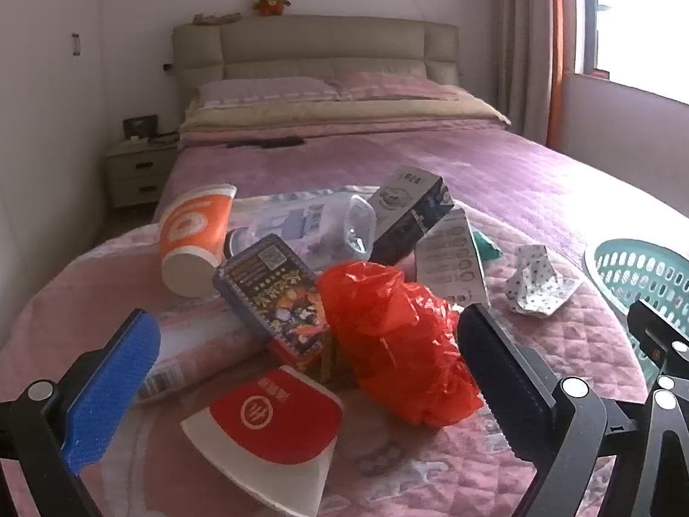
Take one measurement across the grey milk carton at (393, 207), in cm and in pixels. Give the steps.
Real span ≈ 5.9 cm
Opposite edges: (376, 191), (423, 235)
Apparent span = √((423 - 376)² + (235 - 191)²) = 64 px
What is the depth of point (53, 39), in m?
1.359
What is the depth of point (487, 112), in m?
1.901
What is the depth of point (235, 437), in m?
0.176
